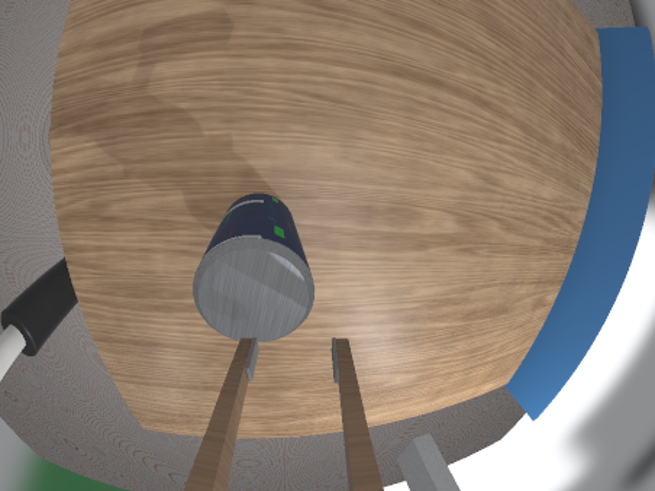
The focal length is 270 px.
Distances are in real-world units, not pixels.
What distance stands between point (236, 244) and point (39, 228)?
156.3 cm

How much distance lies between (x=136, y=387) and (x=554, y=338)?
2.606ft

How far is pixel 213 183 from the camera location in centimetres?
21.7

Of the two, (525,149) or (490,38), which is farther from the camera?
(525,149)

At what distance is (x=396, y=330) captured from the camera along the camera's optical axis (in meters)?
0.331

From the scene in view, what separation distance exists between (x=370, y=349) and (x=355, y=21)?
0.378 meters

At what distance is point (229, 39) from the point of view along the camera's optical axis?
0.171 metres

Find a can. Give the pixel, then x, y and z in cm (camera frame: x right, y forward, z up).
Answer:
(254,273), at (-3.5, 12.6, -1.3)

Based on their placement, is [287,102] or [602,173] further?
[602,173]

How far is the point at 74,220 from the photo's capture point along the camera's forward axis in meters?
0.190

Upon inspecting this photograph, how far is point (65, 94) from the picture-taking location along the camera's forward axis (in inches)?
5.55

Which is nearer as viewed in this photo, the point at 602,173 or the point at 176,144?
the point at 176,144

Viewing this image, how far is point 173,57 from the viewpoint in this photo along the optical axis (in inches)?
6.47

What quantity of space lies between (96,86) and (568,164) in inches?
24.88

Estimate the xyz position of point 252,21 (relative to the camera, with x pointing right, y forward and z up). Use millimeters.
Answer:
(-63, 168, 196)

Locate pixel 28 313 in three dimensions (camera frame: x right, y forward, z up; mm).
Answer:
(-446, 205, -98)

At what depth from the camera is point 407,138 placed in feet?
0.783

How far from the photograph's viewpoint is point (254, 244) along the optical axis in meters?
0.122
